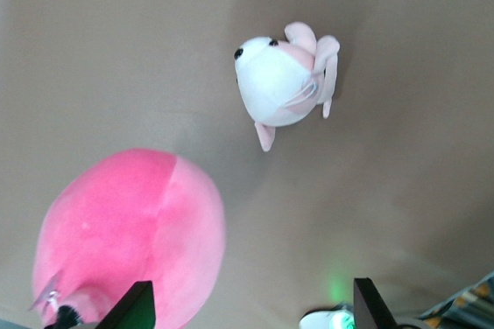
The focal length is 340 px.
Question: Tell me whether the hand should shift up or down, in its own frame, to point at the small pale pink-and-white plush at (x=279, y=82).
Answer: up

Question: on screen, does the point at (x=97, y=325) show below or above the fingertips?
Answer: below

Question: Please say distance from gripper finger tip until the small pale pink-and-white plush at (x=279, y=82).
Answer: about 26.7 cm

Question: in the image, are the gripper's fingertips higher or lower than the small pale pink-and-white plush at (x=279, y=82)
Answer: lower

